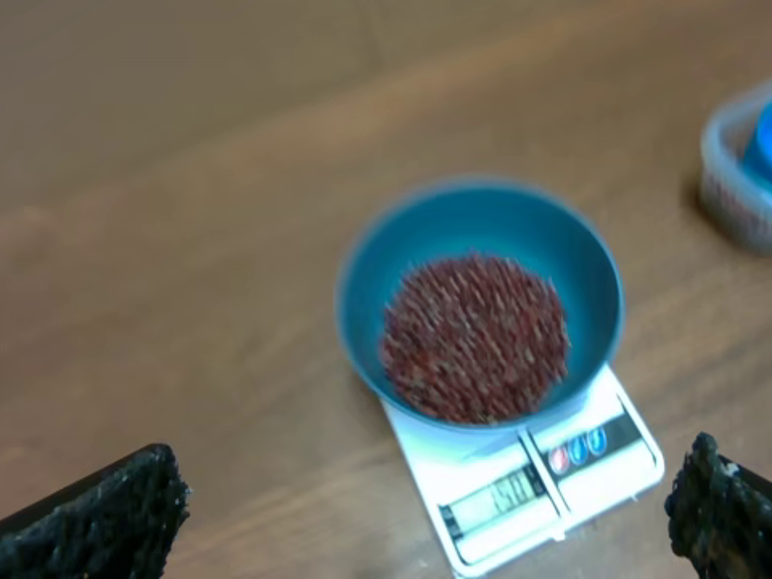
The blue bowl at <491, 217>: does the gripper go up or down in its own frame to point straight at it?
down
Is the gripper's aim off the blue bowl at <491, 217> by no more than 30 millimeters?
no
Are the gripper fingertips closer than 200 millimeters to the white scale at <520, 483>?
no
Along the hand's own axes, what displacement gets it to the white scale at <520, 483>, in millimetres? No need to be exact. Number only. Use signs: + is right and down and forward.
[52, 185, 175]
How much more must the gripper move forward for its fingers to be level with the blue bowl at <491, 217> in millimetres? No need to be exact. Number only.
282
